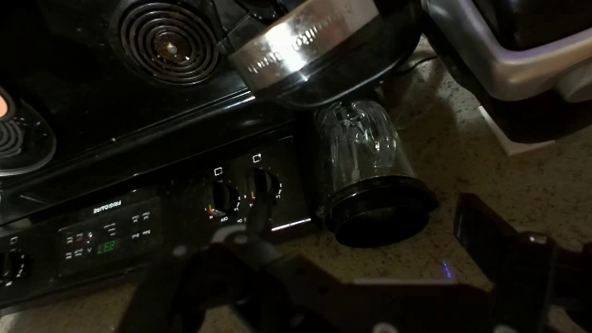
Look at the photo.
**Question:** Need depth of the stove panel seen at <177, 235> from the camera.
**Answer:** 55.8 cm

**Question:** distance from pixel <36, 132> to the stove panel seen at <177, 235>?
**Answer:** 39.1 cm

**Question:** From the camera's viewpoint, is pixel <467, 31> closer in than pixel <106, 320>?
**Answer:** Yes

**Question:** Between pixel <355, 50> and pixel <106, 320>, how far is it?
**Answer:** 73.8 cm

**Question:** Using depth, how far is pixel <329, 240> from pixel <440, 154>?
**Answer:** 24.9 cm

**Question:** Which is nearer in depth, pixel <21, 158> or pixel <329, 240>?
**Answer:** Pixel <329, 240>

